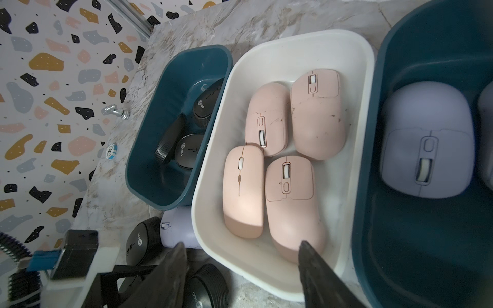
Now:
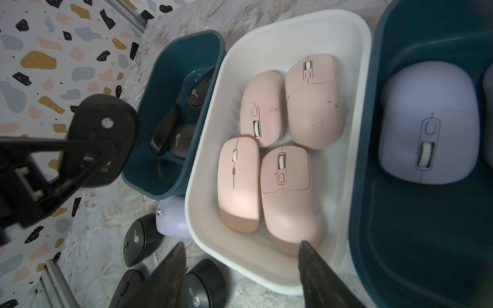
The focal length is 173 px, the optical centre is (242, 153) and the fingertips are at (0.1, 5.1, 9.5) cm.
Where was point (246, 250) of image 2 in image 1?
[250, 256]
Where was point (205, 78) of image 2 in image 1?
[212, 90]
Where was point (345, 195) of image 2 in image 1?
[348, 206]
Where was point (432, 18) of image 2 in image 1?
[431, 41]
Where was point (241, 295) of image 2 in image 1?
[244, 300]
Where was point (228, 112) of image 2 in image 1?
[234, 121]
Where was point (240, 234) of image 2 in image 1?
[244, 240]
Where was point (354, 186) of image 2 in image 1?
[357, 198]
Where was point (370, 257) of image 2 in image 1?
[371, 266]
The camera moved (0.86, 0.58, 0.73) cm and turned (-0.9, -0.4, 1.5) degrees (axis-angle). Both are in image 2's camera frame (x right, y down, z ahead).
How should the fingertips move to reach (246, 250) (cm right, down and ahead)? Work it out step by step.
In image 1: (250, 256)
Lens distortion: small
Corrected for the turn = (250, 256) rotated by (0.9, 0.4, -1.5) degrees = (254, 252)
Parallax in x = 254 − 246 = 8 px, too small to triangulate
Depth ≈ 18.1 cm
Right of the camera ≈ 0.5 cm
Down from the camera ≈ 9.5 cm
Offset = (right, down, depth) − fingertips = (0.5, 9.5, 18.1) − (0.1, 5.1, 9.5) = (0.4, 4.4, 8.6) cm
If I closed now, would that point be between the fingertips? no
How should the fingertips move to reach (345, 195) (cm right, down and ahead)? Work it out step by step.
In image 1: (348, 206)
Lens distortion: small
Corrected for the turn = (348, 206) rotated by (0.9, 0.4, -1.5) degrees = (350, 200)
Parallax in x = 350 − 345 = 5 px, too small to triangulate
Depth ≈ 12.4 cm
Right of the camera = (x − centre x) × depth / focal length = (345 − 242) × 12.4 / 173 = 7.4 cm
Down from the camera = (y − centre y) × depth / focal length = (195 − 153) × 12.4 / 173 = 3.0 cm
Offset = (right, down, depth) − fingertips = (7.4, 3.0, 12.4) − (0.1, 5.1, 9.5) = (7.3, -2.1, 2.9) cm
If I closed now, would that point be between the fingertips? no
